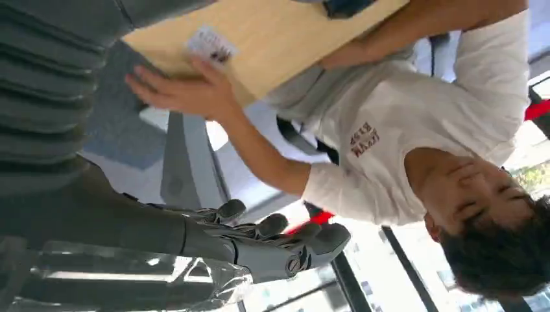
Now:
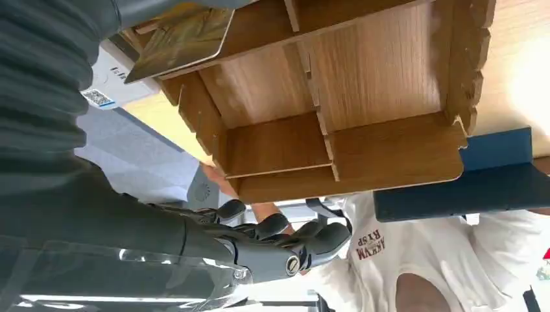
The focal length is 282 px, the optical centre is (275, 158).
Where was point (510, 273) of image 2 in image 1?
[510, 95]
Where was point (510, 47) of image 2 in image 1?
out of view
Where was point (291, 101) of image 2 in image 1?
out of view
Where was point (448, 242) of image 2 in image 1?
[442, 100]
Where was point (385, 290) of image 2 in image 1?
[395, 179]
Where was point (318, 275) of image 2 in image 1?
[323, 189]
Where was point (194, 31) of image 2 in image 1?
out of view
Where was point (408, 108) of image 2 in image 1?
out of view
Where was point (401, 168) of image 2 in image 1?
out of view
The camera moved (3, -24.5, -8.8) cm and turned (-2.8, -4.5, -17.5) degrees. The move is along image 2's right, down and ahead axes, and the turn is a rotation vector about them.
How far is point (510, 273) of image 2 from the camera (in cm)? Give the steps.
Same point in image 1: (510, 95)
Lens distortion: small
With the camera's turn undone = (510, 95) rotated by (2.8, 4.5, 17.5) degrees = (563, 159)
Disparity in y = 159 - 273 = -114 px
Pixels from centre = 159 - 158 = 1 px
Depth = (focal length · move down - pixels from centre · move ahead) / disparity = (282 · (-24.5) - 1 · (-8.8)) / (-114) = (-6909 - (-8.8)) / (-114) = -6900.2 / (-114) = 60.5 cm
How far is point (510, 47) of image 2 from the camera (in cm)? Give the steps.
Same point in image 1: out of view, so can't triangulate
Estimated depth ≈ 29.8 cm
